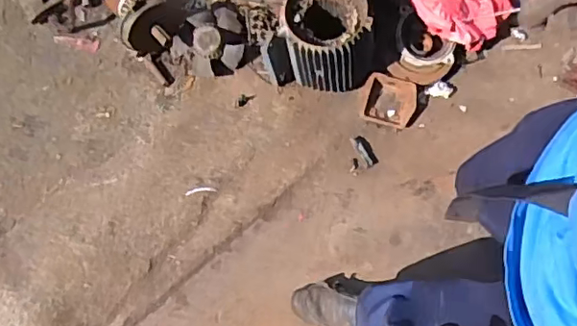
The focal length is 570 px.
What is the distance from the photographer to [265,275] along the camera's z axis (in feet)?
4.27

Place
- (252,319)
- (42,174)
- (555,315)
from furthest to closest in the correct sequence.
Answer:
1. (42,174)
2. (252,319)
3. (555,315)

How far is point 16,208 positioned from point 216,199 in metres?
0.49

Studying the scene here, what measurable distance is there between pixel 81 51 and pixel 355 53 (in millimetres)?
722

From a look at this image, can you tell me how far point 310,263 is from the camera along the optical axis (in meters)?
1.31

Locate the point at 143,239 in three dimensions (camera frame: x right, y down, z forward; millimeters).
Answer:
(-342, 182, 1341)

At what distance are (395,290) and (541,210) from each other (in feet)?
2.17

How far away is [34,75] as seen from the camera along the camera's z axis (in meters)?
1.49

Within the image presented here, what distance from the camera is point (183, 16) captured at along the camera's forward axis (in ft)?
4.80

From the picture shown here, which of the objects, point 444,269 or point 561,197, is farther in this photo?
point 444,269

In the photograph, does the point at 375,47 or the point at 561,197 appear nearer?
the point at 561,197

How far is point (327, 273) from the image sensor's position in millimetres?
1306

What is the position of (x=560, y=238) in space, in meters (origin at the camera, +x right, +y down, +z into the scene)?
(0.202, 0.056, 0.419)

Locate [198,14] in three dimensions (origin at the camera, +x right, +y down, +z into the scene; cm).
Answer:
(-23.2, -38.1, 146.8)

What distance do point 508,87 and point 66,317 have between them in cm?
119.4

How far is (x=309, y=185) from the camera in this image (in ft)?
4.44

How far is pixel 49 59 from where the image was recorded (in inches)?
59.10

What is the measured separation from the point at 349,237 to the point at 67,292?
66.2cm

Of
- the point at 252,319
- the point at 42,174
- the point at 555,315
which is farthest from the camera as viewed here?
the point at 42,174

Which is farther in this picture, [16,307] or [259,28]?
[259,28]

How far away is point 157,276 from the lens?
1307mm

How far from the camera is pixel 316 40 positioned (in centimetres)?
125.5

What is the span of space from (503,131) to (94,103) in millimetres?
1034
